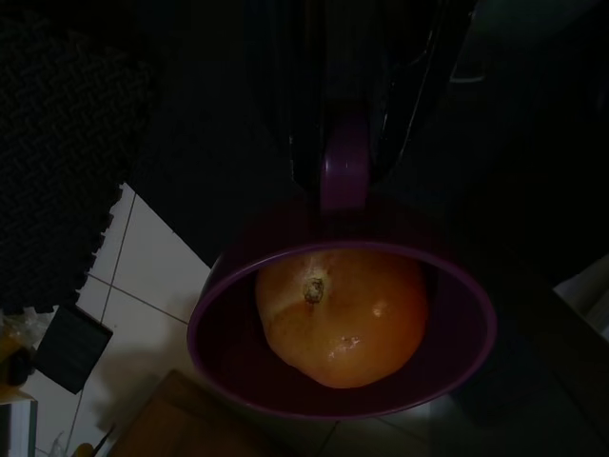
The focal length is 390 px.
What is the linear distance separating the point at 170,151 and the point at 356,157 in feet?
2.15

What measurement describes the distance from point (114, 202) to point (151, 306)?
197 millimetres

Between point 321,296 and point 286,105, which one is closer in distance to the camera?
point 286,105

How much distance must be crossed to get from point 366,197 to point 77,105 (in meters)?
0.62

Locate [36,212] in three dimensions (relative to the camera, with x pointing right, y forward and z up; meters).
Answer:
(-0.436, 0.631, 0.018)

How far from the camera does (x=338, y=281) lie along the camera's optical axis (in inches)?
5.63

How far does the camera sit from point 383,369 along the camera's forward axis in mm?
144

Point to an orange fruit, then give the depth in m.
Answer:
(343, 315), 0.144 m

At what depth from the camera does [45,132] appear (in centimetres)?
57.0

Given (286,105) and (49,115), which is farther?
(49,115)

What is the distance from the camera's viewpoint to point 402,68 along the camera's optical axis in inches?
2.71

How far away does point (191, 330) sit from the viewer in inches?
4.82

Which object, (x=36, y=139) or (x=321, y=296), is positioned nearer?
(x=321, y=296)

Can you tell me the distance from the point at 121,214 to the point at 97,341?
0.24 m

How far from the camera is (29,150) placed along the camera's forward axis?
0.57 metres

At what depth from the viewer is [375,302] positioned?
0.14 metres

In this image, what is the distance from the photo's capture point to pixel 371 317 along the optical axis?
14.2 cm

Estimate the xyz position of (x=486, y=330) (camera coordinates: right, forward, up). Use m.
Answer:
(0.056, 0.119, -0.033)
